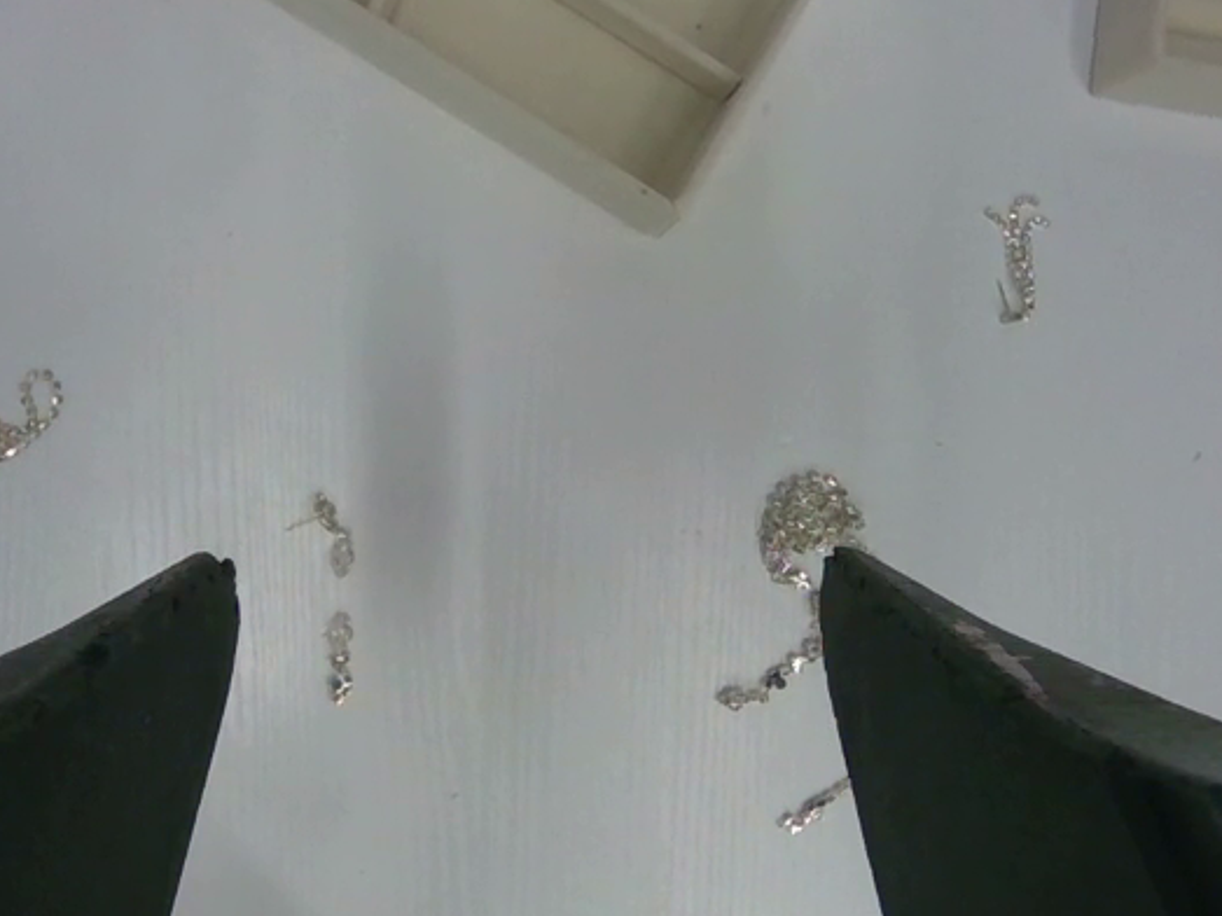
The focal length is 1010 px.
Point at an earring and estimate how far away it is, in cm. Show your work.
Pixel: (1012, 258)
Edge pixels: (1013, 200), (1031, 316)
Size in pixels = √((1031 - 1013)² + (316 - 200)²) = 117 px
Actual size ≈ 3.8 cm
Distance from the camera = focal length × actual size / size in pixels = 1010 × 3.8 / 117 = 32.8 cm
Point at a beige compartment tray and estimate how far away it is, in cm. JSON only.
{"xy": [559, 5], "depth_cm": 30.5}
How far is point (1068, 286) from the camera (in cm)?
32.8
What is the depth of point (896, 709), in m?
0.12
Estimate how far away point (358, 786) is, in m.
0.31
